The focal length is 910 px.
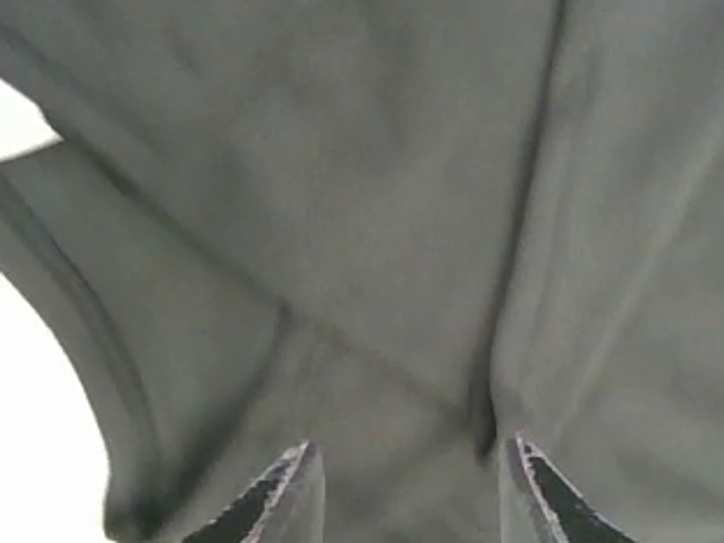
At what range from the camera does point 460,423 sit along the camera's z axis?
0.234 meters

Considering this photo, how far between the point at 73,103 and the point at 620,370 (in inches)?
5.86

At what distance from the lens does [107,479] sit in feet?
0.717

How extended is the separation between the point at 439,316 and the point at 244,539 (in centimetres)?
12.9

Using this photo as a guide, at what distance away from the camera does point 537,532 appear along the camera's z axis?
102 mm

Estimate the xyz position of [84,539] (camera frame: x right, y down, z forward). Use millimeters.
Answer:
(-68, 66, 222)

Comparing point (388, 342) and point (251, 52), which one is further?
point (388, 342)

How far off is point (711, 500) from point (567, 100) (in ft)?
0.424

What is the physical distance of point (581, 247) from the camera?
0.225 meters

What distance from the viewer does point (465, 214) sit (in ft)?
0.711

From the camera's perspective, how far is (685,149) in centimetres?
22.3

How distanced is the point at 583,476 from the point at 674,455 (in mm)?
28

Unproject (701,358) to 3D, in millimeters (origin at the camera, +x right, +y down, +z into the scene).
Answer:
(93, 24, 243)

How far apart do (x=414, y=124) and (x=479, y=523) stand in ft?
0.363

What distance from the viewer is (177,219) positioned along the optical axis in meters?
0.204

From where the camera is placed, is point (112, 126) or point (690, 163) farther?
point (690, 163)

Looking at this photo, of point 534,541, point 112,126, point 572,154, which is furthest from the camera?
point 572,154

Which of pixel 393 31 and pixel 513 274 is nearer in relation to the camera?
pixel 393 31

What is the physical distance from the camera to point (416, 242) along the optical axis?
21.6 centimetres

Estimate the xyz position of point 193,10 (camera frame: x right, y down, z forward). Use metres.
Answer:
(-0.034, -0.053, 0.192)

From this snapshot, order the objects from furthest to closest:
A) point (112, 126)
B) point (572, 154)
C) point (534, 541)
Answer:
point (572, 154), point (112, 126), point (534, 541)

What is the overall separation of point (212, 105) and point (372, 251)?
49 millimetres

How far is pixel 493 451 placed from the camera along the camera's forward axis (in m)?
0.239
